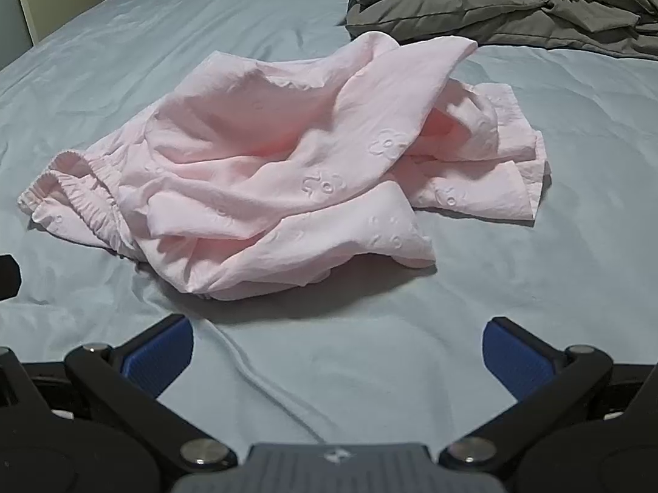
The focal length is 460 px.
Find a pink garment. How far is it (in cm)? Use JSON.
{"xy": [254, 178], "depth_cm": 29.6}
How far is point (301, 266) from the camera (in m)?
0.269
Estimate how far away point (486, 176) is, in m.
0.350
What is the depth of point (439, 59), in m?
0.336
